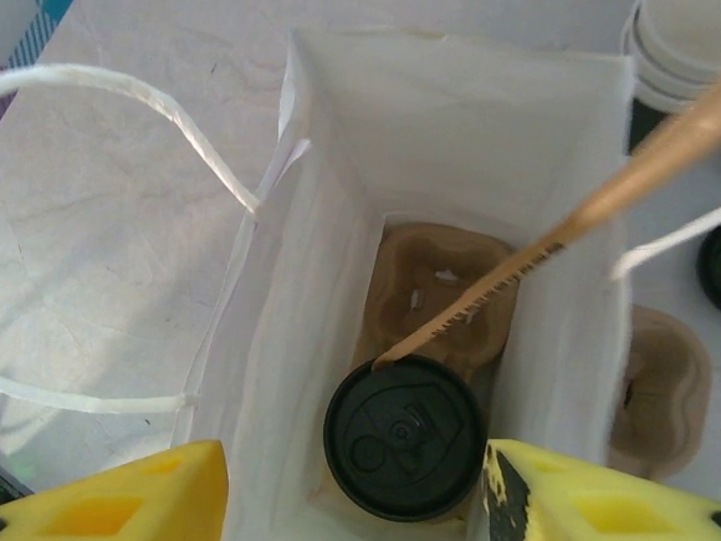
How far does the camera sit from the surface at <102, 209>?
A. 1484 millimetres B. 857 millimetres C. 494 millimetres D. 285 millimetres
C
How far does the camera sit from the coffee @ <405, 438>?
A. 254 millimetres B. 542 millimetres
A
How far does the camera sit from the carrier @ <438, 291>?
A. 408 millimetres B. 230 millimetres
A
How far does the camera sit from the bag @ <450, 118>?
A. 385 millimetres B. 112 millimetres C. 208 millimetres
C
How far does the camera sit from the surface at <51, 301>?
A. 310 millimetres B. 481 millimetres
B
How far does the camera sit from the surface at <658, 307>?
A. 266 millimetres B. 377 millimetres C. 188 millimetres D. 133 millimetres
B
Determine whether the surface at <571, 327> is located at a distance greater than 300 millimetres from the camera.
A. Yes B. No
B
